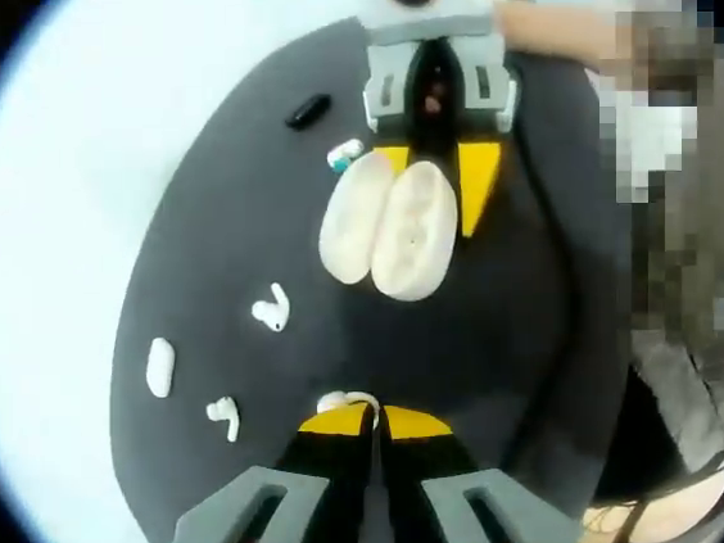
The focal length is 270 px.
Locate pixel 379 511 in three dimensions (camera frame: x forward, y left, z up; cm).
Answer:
(9.6, -0.7, -12.0)

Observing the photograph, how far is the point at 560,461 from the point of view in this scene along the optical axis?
0.232 ft

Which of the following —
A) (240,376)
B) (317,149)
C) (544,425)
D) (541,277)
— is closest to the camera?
(544,425)

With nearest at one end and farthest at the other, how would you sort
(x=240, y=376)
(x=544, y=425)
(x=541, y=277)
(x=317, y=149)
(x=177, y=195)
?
(x=544, y=425) → (x=541, y=277) → (x=240, y=376) → (x=317, y=149) → (x=177, y=195)

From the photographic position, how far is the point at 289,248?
0.183 meters

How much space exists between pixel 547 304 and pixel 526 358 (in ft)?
0.085

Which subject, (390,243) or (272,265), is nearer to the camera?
(390,243)

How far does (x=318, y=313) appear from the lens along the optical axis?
0.501ft

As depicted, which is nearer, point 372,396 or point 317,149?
point 372,396

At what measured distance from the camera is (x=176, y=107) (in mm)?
427

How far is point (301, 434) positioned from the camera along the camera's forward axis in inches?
2.97

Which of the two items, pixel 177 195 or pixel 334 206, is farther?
pixel 177 195

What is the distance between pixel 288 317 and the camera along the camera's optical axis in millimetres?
162

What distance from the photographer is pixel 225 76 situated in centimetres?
50.2

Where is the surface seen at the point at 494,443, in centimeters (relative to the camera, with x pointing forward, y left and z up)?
(8.9, -5.6, -7.3)

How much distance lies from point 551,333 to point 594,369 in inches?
1.12

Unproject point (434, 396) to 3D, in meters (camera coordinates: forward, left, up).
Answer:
(0.109, -0.032, -0.055)

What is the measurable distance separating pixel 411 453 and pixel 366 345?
71 millimetres

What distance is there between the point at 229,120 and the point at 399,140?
0.428m

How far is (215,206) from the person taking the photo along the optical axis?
0.271m

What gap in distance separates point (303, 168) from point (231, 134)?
24.3 centimetres

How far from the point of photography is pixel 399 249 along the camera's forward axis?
10.9 cm

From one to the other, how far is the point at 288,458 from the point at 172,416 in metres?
0.236
